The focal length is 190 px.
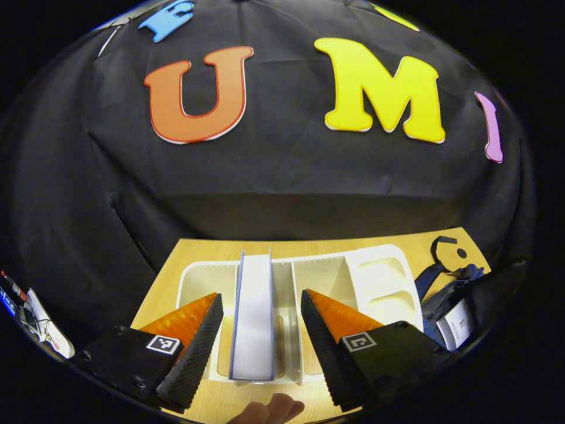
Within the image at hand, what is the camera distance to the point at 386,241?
0.512 meters

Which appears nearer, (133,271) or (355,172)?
(355,172)

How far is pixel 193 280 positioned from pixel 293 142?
354mm

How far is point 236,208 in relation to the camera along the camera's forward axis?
469 mm

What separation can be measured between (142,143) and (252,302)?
507mm

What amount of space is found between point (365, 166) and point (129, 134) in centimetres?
61.7

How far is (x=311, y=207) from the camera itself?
45.8 centimetres

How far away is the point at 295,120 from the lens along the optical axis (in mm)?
355

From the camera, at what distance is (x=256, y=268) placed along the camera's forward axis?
17.5 cm

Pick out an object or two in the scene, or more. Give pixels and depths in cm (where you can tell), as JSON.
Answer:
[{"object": "blue schoolbag", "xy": [447, 291]}, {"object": "white book", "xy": [253, 317], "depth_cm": 12.5}, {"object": "cream plastic bookshelf", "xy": [356, 277], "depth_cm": 22.9}, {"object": "wooden table", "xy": [192, 250], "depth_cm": 49.6}]

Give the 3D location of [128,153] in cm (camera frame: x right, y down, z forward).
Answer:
(-42.7, -19.3, 37.6)

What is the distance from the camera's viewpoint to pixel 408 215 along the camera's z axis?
1.538ft

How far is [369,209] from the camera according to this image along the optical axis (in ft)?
1.504

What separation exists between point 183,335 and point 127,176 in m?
0.589

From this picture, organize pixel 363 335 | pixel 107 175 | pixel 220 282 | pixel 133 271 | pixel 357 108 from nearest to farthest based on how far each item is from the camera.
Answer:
pixel 363 335, pixel 220 282, pixel 357 108, pixel 107 175, pixel 133 271

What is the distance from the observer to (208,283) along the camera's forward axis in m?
0.258

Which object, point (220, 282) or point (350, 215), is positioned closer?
point (220, 282)

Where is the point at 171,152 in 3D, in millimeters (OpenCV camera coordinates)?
(-271, -171, 389)
